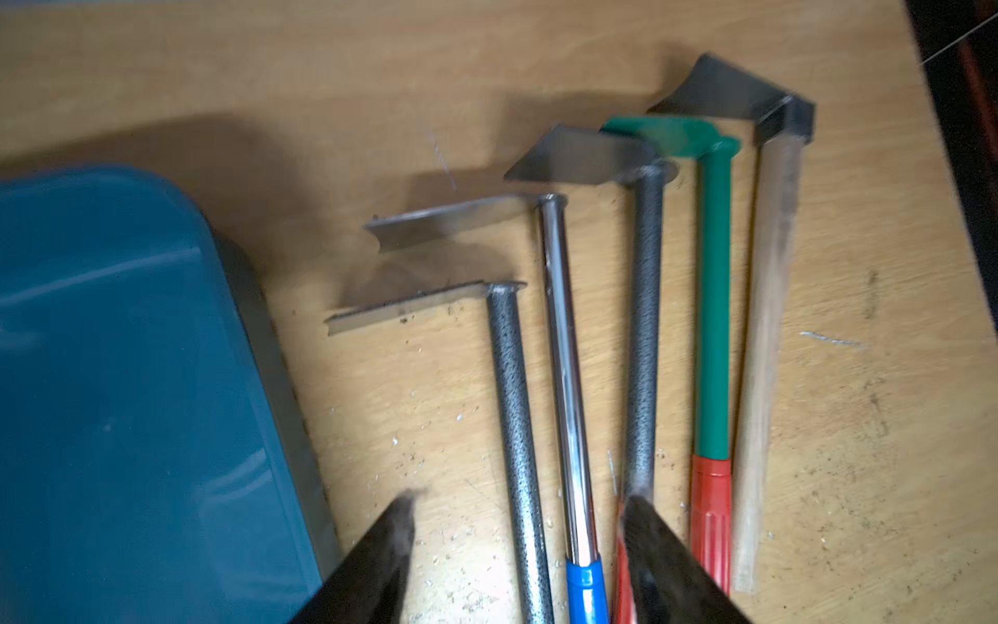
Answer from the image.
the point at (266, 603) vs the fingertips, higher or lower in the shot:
lower
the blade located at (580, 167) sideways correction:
1.9 inches right
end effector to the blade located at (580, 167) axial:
7.3 inches
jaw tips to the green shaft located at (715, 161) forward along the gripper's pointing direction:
8.6 inches
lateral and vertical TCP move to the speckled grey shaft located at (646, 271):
3.8 inches right; 0.1 inches up
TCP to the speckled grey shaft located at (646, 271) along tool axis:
6.6 inches
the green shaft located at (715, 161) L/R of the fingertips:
right
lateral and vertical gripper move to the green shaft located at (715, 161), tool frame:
6.1 inches right; 2.6 inches up
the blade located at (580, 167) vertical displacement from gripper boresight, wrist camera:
2.5 inches up
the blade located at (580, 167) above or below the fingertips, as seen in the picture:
above
